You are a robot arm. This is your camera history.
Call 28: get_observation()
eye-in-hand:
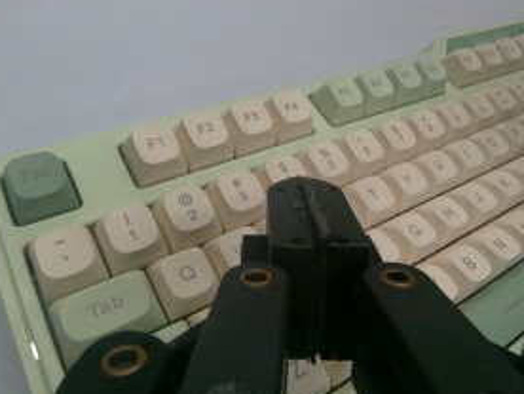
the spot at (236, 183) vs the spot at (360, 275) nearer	The spot at (360, 275)
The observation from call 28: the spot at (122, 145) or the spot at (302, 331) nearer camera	The spot at (302, 331)
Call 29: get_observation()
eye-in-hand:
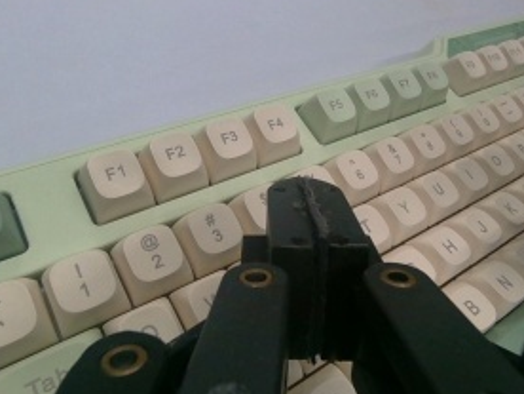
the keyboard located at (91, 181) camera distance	11.5 cm
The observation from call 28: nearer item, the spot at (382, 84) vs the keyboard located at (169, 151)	The keyboard located at (169, 151)
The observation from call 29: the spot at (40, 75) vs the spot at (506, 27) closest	The spot at (40, 75)
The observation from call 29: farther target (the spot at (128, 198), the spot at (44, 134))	The spot at (44, 134)
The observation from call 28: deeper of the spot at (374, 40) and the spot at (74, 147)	The spot at (374, 40)
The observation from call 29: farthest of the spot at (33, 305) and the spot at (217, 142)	The spot at (217, 142)
